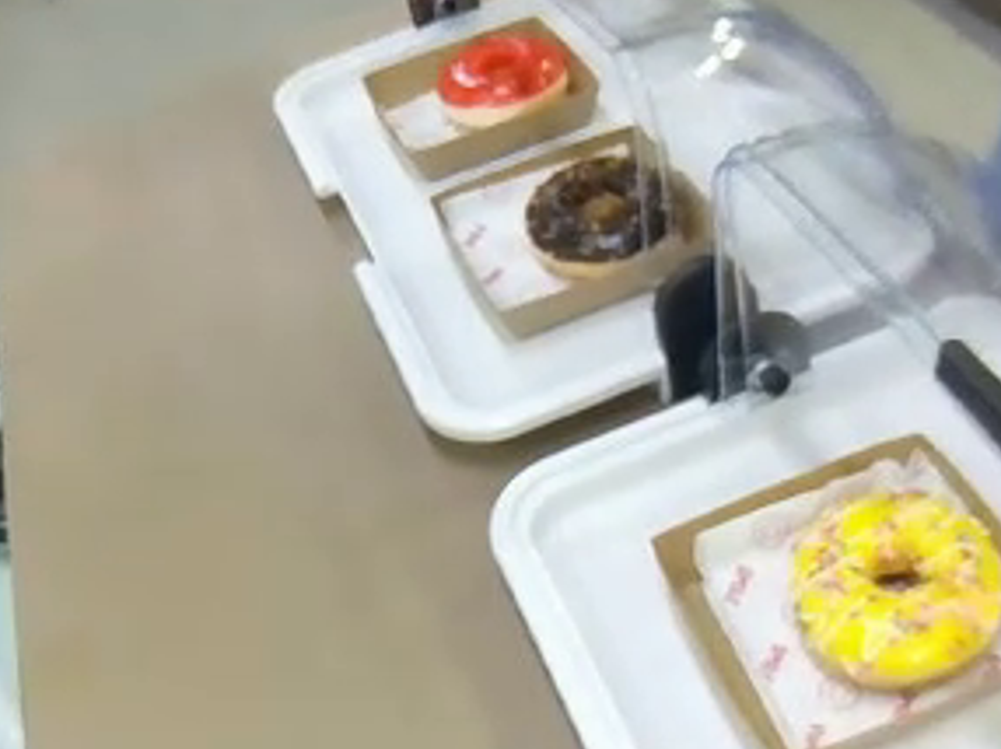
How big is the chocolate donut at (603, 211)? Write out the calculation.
Physical size ≈ 8.8 cm
Edges: (529, 237), (668, 190)
Size in pixels = √((668 − 529)² + (237 − 190)²) = 147 px
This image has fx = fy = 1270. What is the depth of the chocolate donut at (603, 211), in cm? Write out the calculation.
Depth = focal length × physical size / size in pixels = 1270 × 8.8 / 147 = 76.0 cm
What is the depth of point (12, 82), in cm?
316.5
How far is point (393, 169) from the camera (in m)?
0.84
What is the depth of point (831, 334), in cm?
61.2
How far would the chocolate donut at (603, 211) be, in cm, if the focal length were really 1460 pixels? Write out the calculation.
Depth = focal length × physical size / size in pixels = 1460 × 8.8 / 147 = 87.4 cm
